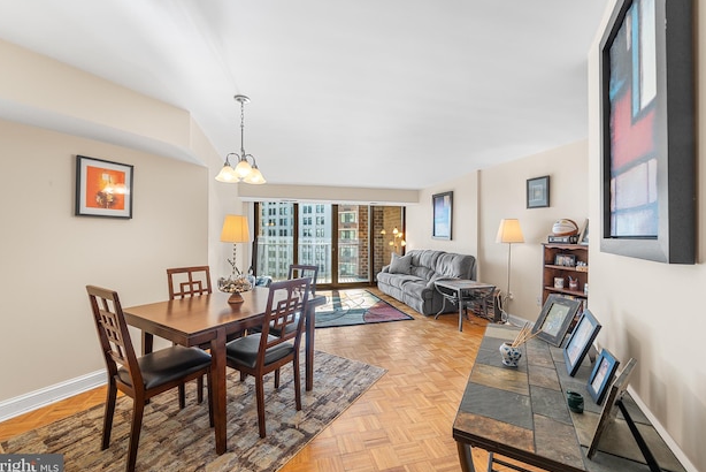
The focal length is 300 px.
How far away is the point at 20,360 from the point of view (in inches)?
89.3

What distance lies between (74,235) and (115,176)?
603 mm

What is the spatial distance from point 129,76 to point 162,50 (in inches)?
21.7

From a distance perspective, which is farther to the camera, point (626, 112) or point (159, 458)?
point (159, 458)

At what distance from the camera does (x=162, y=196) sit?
10.1 feet

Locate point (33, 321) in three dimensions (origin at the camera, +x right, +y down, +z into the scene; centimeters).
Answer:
(-247, 66, 234)

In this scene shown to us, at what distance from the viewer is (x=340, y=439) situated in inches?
77.2

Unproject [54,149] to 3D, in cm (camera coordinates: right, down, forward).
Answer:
(-238, -69, 240)

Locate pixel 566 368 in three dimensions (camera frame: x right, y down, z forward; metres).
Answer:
(0.87, 0.54, 1.24)

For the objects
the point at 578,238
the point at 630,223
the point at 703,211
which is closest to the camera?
the point at 703,211

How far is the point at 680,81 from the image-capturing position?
727 millimetres

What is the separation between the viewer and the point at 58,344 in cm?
245

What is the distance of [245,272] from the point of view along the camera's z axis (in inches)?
243

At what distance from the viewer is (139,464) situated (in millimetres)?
1722

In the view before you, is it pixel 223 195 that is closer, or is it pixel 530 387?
pixel 530 387

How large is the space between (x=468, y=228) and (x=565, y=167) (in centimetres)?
191

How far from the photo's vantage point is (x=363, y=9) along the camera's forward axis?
1495 millimetres

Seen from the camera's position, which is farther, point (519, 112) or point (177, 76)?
point (519, 112)

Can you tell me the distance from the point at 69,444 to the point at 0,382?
0.87 meters

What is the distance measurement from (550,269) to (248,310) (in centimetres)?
353

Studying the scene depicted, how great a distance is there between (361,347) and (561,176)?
321 centimetres

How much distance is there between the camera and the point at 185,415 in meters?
2.21

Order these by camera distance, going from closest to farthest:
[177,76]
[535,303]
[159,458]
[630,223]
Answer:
1. [630,223]
2. [159,458]
3. [177,76]
4. [535,303]
